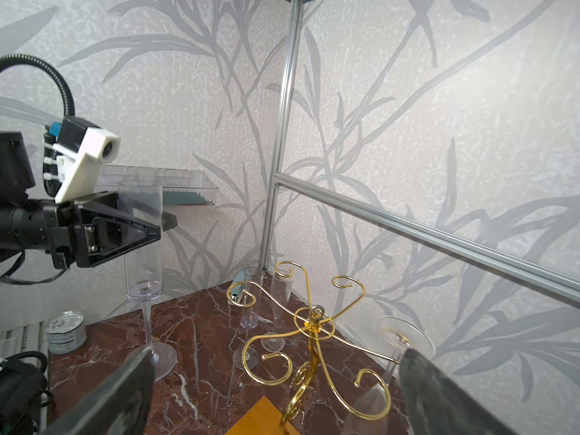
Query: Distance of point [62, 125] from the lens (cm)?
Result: Approx. 24.1 cm
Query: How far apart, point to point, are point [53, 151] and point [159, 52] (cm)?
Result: Approx. 51.1 cm
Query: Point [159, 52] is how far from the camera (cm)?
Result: Approx. 62.3 cm
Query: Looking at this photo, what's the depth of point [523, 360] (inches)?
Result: Approx. 21.0 in
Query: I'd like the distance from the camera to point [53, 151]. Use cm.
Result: Approx. 25.1 cm
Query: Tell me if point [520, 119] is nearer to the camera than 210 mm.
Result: Nope
